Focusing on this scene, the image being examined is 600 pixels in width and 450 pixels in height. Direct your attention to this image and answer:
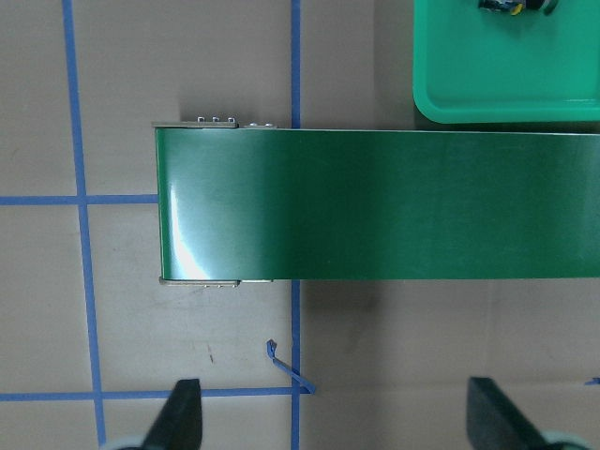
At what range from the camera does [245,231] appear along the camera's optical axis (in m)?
0.428

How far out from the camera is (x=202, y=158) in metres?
0.416

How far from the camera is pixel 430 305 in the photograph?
0.529 m

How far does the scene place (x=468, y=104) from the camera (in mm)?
491

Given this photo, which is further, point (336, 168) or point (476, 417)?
point (336, 168)

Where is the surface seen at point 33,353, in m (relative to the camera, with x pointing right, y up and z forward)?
(-0.320, -0.153, 0.510)

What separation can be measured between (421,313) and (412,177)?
0.189m

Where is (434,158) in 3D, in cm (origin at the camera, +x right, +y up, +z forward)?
(12.9, 6.5, 42.8)

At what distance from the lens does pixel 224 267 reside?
0.432m

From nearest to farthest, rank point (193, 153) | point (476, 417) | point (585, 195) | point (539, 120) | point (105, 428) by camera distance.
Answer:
1. point (476, 417)
2. point (193, 153)
3. point (585, 195)
4. point (539, 120)
5. point (105, 428)

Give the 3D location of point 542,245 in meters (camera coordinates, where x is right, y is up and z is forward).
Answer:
(0.247, -0.021, 0.449)

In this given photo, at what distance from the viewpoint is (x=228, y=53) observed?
18.47 inches

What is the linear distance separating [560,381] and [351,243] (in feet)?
1.173

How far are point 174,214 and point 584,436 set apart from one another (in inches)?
23.45

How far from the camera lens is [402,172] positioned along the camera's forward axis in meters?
0.428

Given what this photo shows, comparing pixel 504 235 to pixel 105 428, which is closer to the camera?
pixel 504 235

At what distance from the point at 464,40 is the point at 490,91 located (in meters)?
0.064

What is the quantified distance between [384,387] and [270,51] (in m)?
0.423

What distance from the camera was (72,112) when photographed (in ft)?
1.539

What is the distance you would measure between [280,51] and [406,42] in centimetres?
13.9

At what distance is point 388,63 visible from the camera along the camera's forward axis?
1.574 feet

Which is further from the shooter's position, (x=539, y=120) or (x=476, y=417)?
(x=539, y=120)

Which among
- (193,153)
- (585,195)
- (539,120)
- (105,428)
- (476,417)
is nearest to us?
(476,417)
